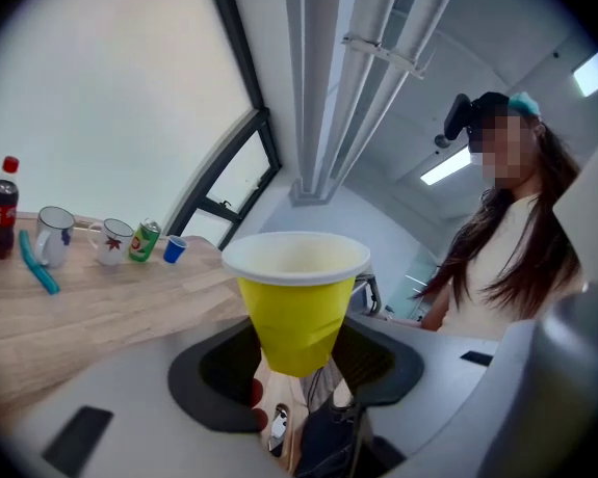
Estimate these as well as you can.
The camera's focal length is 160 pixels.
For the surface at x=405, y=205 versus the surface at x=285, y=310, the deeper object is the surface at x=405, y=205.
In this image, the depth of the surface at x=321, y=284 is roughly 6.2 cm.
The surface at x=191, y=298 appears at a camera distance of 37.7 cm.
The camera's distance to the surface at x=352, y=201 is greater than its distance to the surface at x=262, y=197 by 99.6 cm.
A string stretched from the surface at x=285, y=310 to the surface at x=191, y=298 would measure 44.6 cm.
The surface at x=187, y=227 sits 113.5 cm from the camera.
